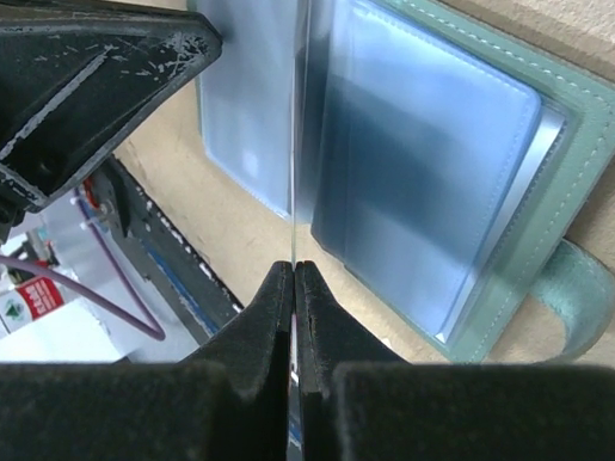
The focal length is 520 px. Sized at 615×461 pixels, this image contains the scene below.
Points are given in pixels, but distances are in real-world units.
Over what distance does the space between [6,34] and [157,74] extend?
45mm

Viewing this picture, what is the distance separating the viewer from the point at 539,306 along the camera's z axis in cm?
14.3

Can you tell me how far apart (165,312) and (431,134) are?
400 mm

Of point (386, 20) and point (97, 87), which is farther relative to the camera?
point (97, 87)

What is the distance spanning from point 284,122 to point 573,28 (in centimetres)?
9.1

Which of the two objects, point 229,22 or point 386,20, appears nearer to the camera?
point 386,20

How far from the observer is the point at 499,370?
35 mm

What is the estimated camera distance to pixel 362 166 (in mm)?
154

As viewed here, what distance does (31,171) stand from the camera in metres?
0.17

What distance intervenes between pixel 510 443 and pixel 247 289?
28.4cm

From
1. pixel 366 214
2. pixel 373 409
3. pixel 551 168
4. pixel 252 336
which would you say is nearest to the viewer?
pixel 373 409

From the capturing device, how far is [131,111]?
0.574 feet

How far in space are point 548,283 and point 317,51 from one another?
8.8 centimetres

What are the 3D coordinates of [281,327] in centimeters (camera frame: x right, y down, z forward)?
(-0.5, 1.7, 9.4)

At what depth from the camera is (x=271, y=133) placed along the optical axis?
0.18 metres

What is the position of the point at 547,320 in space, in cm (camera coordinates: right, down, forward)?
(6.6, 2.5, 14.4)

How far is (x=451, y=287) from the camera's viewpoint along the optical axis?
5.86 inches

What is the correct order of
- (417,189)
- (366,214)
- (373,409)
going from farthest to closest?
(366,214) → (417,189) → (373,409)

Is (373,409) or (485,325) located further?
(485,325)

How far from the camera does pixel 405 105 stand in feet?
0.43

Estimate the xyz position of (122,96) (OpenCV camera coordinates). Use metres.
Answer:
(-0.062, -0.045, 0.171)

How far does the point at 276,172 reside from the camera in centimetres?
18.9

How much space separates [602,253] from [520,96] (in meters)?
0.04
